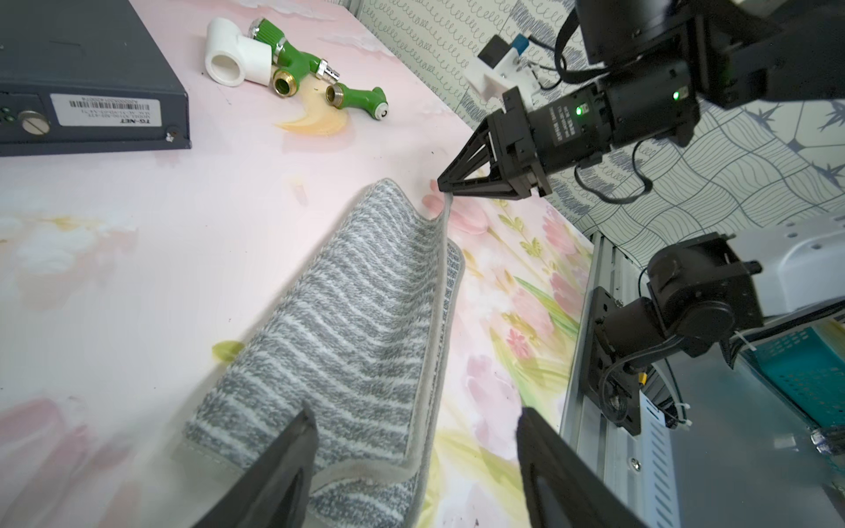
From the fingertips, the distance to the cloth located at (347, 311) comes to 12.6 cm.
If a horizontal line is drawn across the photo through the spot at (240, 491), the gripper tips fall above it.
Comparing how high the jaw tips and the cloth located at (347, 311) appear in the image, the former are lower.
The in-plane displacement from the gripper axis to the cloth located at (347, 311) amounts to 5.0 cm to the left and 3.8 cm down.
